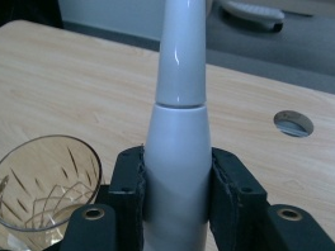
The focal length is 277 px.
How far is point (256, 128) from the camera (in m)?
0.349
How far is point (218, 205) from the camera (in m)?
0.086
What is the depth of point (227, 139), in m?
0.337
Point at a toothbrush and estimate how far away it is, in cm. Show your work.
Location: (178, 185)
Edges: (144, 151), (211, 153)
Apparent size = √((211 − 144)² + (153 − 151)²) = 67 px
Real size ≈ 2.1 cm
Distance = focal length × real size ÷ apparent size = 277 × 2.1 ÷ 67 = 8.7 cm
